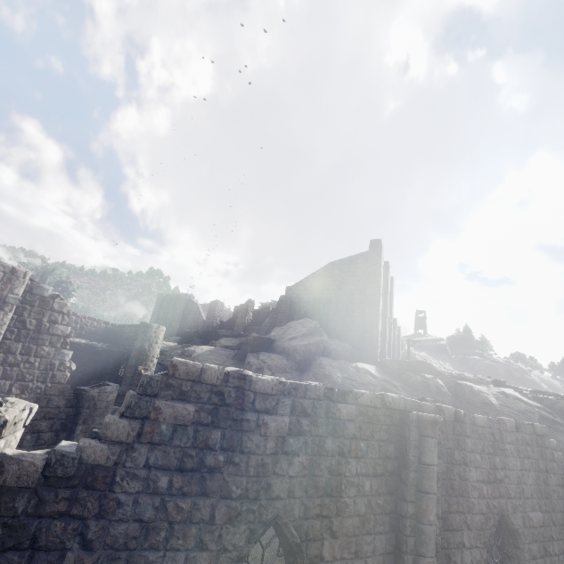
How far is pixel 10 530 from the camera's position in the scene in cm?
433

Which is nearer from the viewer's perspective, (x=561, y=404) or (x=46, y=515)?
(x=46, y=515)

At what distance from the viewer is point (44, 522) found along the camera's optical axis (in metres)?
4.51

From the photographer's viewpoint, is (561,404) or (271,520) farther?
(561,404)

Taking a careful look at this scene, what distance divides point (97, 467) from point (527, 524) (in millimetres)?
13363

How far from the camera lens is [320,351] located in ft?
71.5

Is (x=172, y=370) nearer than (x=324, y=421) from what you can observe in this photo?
Yes

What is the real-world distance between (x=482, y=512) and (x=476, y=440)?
2.01 meters

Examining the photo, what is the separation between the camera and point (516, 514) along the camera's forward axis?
9408mm

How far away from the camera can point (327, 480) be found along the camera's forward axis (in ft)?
22.1

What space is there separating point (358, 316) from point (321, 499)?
22203mm

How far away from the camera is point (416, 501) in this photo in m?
7.35

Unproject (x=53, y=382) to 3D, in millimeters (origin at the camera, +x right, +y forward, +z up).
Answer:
(-9647, 12037, -4302)

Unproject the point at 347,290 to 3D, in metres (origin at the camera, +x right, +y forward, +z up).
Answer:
(6.81, 29.28, -0.96)

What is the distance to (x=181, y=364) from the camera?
19.4 feet

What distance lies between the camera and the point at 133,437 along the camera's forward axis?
207 inches

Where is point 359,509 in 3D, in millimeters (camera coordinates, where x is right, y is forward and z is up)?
(1912, 6949, -5620)

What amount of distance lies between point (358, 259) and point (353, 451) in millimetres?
24456

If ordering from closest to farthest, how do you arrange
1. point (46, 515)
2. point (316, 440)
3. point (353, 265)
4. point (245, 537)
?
point (46, 515) < point (245, 537) < point (316, 440) < point (353, 265)

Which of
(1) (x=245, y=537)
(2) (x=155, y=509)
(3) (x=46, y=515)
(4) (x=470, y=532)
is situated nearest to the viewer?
(3) (x=46, y=515)

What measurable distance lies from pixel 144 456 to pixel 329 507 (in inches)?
172

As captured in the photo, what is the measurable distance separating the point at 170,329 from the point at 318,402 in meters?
34.7

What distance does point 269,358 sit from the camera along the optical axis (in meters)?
20.4
